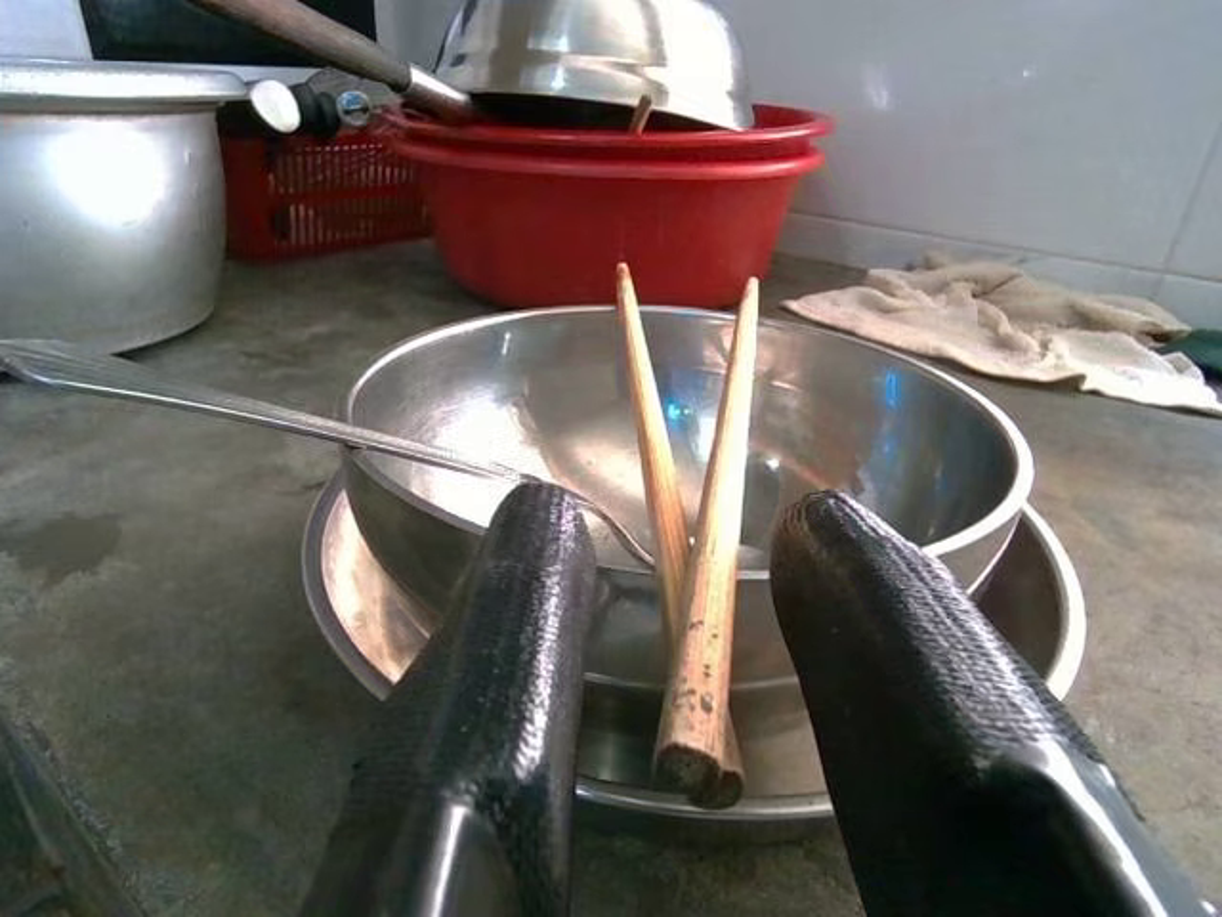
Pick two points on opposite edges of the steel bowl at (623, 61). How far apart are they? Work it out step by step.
True size: about 17.1 cm
Opposite edges: (440, 55), (741, 65)
Apparent size = sqrt((741 - 440)^2 + (65 - 55)^2) = 301 px
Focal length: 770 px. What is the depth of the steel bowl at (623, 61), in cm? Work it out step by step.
Depth = focal length * true size / apparent size = 770 * 17.1 / 301 = 43.7 cm
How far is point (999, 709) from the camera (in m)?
0.060
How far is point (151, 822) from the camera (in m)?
0.149
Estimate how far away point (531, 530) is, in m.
0.087
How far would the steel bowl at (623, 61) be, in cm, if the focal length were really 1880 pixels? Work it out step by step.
Depth = focal length * true size / apparent size = 1880 * 17.1 / 301 = 106.8 cm
